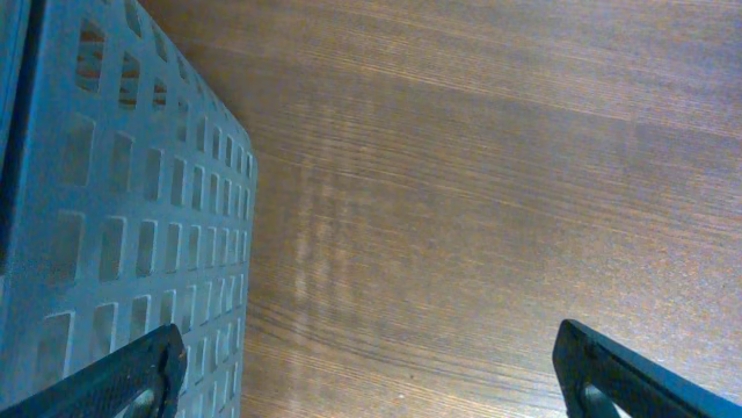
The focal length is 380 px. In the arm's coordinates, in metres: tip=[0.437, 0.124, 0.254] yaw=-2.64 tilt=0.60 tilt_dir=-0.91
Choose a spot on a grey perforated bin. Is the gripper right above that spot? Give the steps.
Grey perforated bin: pixel (130, 181)
Spot straight below the gripper: (402, 283)
Error right in the image ≈ -0.112 m
Error up in the image ≈ 0.054 m
Image right, in the arm's axes = (cos(yaw), sin(yaw)) = (cos(-2.64), sin(-2.64)) = (-0.877, -0.481)
Image up, in the arm's axes = (-sin(yaw), cos(yaw)) = (0.481, -0.877)
Move = error right · image right + error up · image up = -0.112 · (-0.877, -0.481) + 0.054 · (0.481, -0.877) = (0.124, 0.007) m
New position = tip + move = (0.437, 0.124) + (0.124, 0.007) = (0.561, 0.131) m
Length of the move = √(0.124² + 0.007²) = 0.124 m
Lined up (within 0.02 m)? 0.124 ≥ 0.02, so no
